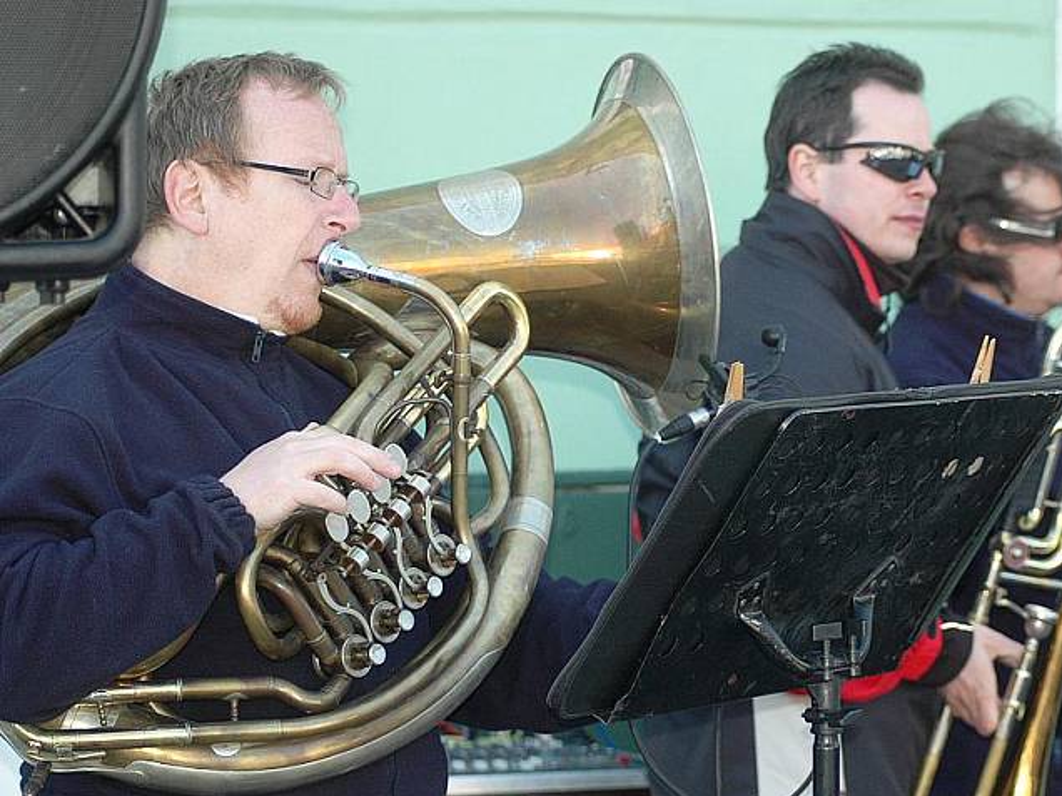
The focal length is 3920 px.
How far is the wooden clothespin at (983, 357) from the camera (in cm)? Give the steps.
Opposite edges: (991, 336), (977, 384)
Actual size ≈ 5.7 cm
Size in pixels = √((991 − 977)² + (384 − 336)²) = 50 px
Distance = focal length × actual size ÷ size in pixels = 3920 × 5.7 ÷ 50 = 446.9 cm
